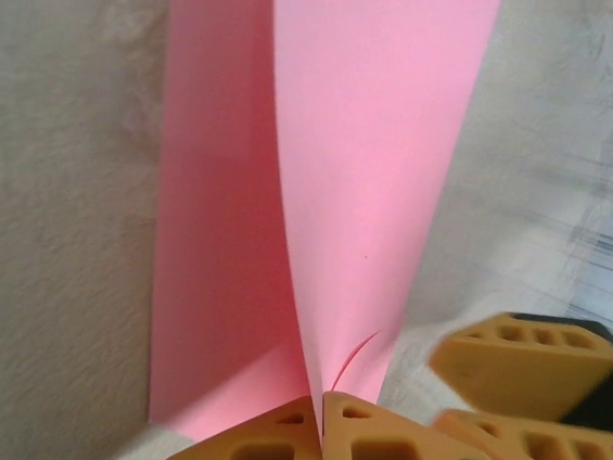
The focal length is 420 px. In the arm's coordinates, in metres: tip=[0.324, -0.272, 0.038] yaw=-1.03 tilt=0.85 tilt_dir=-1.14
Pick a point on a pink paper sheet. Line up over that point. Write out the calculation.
Pink paper sheet: pixel (368, 94)
Spot straight below the gripper: (260, 368)
Offset right in the picture ≈ 0.036 m
Offset up in the picture ≈ 0.060 m
Picture right, in the arm's axes = (cos(yaw), sin(yaw)) = (cos(-1.03), sin(-1.03)) = (0.515, -0.857)
Picture up, in the arm's axes = (-sin(yaw), cos(yaw)) = (0.857, 0.515)
Move = offset right * picture right + offset up * picture up = 0.036 * (0.515, -0.857) + 0.060 * (0.857, 0.515) = (0.070, 0.000) m
Target = tip + move = (0.324, -0.272) + (0.070, 0.000) = (0.394, -0.272) m
Length of the move = sqrt(0.070^2 + 0.000^2) = 0.070 m
Lined up already (within 0.02 m)? 0.070 >= 0.02, so no
